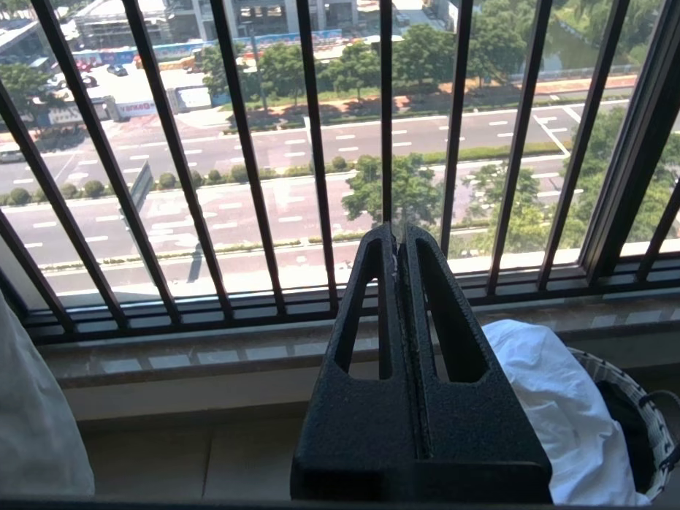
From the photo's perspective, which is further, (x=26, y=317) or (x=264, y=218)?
(x=26, y=317)

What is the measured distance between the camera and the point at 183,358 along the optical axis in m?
1.117

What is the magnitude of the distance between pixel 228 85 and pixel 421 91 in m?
0.322

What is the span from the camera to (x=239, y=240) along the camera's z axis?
1025mm

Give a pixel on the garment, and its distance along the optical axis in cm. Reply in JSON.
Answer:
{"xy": [559, 407], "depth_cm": 81.2}

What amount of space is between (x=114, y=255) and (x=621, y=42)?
3.507 feet

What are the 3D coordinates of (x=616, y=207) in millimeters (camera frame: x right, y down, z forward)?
(598, -103, 1004)

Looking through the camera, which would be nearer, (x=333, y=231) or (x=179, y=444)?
(x=333, y=231)

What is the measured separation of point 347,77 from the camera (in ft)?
2.589

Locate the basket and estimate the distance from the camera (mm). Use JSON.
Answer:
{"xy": [652, 421], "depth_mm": 848}

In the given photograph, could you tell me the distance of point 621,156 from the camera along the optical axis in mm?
951

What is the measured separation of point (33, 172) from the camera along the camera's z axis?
0.875m

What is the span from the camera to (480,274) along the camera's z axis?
114.1 centimetres

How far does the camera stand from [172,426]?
127.0cm

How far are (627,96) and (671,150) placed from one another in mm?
181

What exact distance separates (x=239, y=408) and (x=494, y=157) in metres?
0.878

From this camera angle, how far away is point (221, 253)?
1.049 m

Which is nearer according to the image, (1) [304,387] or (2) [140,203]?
(2) [140,203]

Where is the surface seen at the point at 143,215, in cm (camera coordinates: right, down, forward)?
(-39.8, -8.1, 97.5)
